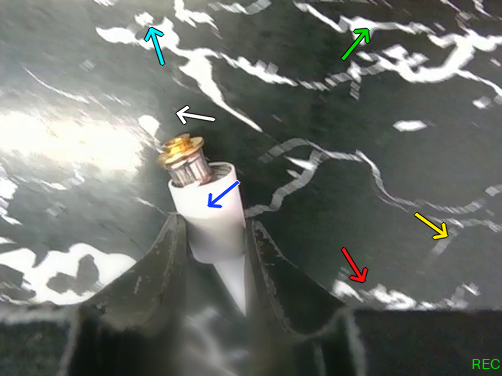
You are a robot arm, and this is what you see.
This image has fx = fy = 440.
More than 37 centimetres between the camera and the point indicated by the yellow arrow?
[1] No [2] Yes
1
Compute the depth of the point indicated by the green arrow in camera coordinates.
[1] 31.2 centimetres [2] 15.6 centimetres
2
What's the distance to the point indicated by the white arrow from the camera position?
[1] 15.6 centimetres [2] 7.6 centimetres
1
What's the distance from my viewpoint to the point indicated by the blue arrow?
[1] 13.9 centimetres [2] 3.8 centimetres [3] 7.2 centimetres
1
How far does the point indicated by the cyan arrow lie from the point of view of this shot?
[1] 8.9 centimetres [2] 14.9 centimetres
2
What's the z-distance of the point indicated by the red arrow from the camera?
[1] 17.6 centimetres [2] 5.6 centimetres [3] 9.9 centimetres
1
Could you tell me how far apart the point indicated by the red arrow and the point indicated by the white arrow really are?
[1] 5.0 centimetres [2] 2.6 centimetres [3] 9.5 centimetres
3
